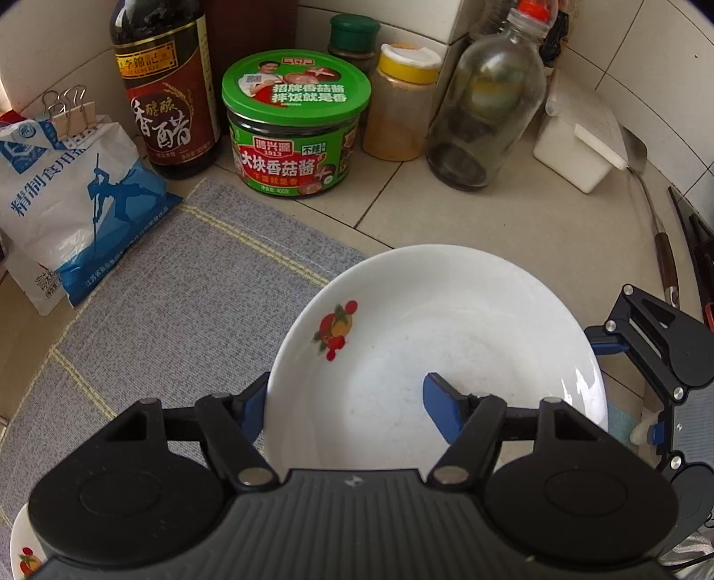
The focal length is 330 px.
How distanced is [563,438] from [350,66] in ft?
0.857

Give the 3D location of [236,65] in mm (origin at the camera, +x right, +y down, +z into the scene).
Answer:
(-85, -170, 188)

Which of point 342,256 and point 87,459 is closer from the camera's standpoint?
point 87,459

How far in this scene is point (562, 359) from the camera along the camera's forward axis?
0.164 metres

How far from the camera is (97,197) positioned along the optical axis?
16.3 cm

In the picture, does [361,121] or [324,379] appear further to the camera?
[361,121]

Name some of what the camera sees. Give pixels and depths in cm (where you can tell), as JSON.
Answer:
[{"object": "grey checked mat", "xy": [178, 290], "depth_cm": 19.4}, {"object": "salt bag", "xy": [67, 200]}, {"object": "vinegar bottle", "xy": [165, 89], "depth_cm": 16.2}]

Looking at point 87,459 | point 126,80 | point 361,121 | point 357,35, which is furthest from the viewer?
point 361,121

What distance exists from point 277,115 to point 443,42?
0.532ft

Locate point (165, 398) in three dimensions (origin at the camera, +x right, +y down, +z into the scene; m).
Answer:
(-0.107, 0.055, 0.164)

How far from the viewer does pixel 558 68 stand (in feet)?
1.144

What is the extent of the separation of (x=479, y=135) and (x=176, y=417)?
25.8cm

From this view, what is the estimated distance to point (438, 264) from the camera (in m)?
0.172

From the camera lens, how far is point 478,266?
0.173 meters

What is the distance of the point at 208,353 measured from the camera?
18.0 centimetres

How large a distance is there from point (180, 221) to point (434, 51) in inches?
9.58

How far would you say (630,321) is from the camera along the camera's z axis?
0.510 ft

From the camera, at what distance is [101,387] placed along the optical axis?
0.158 meters
